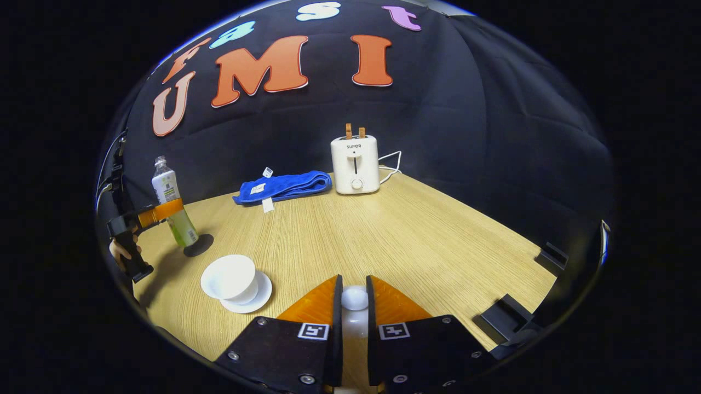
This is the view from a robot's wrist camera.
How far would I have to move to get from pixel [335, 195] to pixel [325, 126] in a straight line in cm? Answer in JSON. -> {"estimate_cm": 35.2}
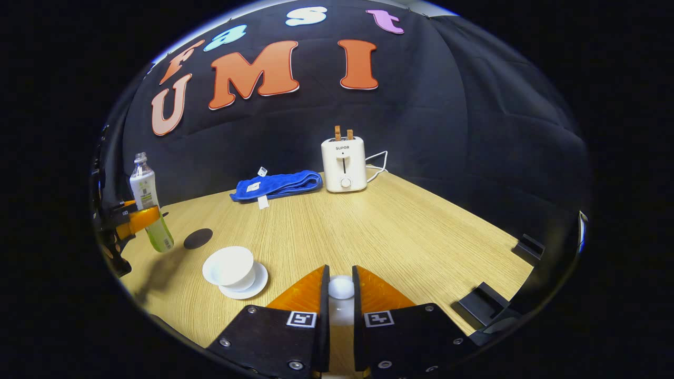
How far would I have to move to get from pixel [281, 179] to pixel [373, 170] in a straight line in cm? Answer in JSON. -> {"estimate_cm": 40.7}
